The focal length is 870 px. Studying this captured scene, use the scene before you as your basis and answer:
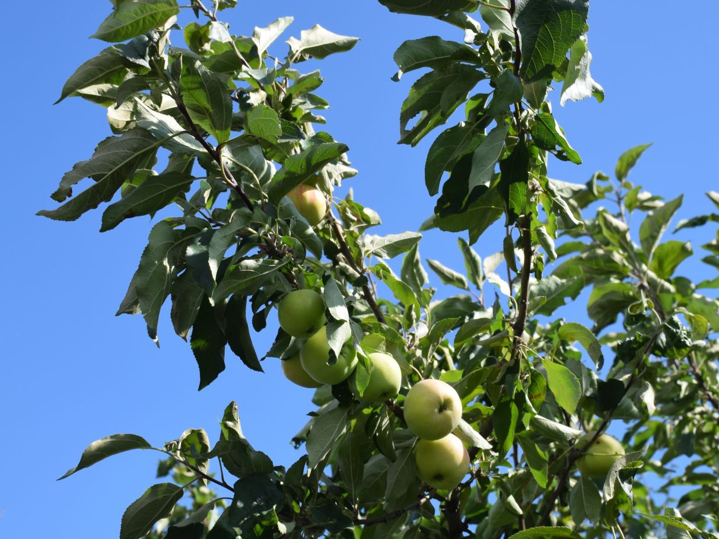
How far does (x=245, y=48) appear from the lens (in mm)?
2559

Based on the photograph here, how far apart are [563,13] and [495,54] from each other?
1.17 feet

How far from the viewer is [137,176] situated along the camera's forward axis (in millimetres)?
2487

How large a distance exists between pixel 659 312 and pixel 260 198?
6.84ft

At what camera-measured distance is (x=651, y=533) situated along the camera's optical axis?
482 centimetres

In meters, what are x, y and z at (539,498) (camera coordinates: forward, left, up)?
(3.45, -0.73, -0.93)

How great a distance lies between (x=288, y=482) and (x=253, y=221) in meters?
0.80

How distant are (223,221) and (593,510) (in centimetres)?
142

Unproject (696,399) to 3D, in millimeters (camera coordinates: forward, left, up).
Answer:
(3851, -1525, -590)

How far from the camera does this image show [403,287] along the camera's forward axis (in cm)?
282

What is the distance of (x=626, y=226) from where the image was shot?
390cm

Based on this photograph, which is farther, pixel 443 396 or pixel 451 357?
pixel 451 357

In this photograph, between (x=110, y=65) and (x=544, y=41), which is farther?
(x=110, y=65)

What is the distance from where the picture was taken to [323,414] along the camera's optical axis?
2468 millimetres

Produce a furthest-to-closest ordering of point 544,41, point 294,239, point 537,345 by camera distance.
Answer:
point 537,345
point 294,239
point 544,41

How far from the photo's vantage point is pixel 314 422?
2.46 meters

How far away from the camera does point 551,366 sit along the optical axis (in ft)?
8.18

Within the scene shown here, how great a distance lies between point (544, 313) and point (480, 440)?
82 cm

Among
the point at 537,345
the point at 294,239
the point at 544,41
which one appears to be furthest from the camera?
the point at 537,345

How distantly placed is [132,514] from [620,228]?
8.01 ft

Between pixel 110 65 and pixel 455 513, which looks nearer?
pixel 110 65

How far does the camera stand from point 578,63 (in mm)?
2058

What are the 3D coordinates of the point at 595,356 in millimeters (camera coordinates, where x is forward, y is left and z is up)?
(2723, -750, -275)
